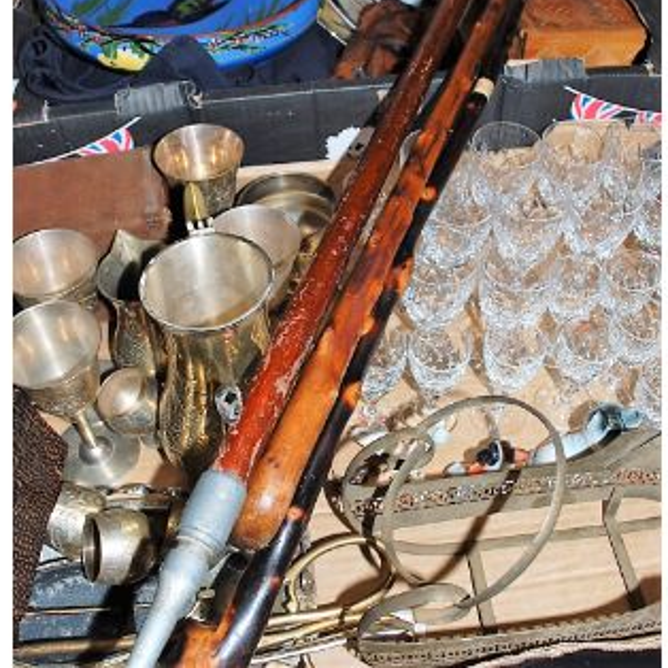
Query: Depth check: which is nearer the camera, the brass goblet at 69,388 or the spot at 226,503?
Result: the spot at 226,503
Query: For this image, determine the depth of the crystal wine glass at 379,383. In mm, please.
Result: about 861 mm
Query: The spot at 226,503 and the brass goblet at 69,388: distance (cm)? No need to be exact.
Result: about 25 cm
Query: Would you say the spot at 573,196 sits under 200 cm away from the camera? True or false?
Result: true
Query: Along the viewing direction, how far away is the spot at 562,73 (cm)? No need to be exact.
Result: about 100 cm
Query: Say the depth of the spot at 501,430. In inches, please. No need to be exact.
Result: about 35 in
